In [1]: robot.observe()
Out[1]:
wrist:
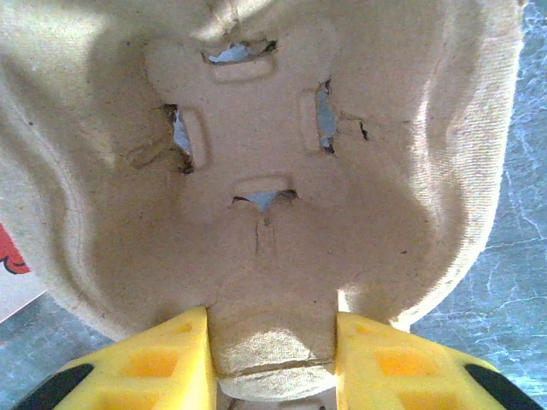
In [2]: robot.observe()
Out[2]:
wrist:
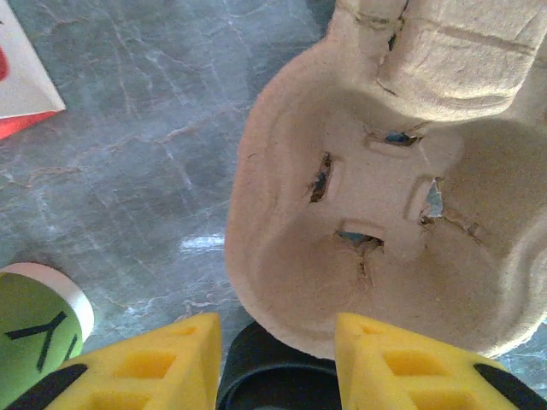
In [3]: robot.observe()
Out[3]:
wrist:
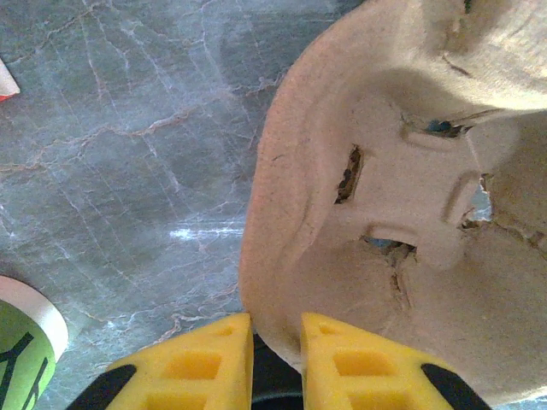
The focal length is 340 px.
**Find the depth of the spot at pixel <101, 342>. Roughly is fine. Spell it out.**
Seventeen centimetres

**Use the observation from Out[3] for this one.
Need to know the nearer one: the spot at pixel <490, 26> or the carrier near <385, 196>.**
The spot at pixel <490, 26>

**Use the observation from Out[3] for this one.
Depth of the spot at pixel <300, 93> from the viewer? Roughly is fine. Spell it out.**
Seven centimetres

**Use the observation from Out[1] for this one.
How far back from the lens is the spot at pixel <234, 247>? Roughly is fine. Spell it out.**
Ten centimetres

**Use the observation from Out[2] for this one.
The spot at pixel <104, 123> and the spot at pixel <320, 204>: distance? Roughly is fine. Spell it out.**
Ten centimetres

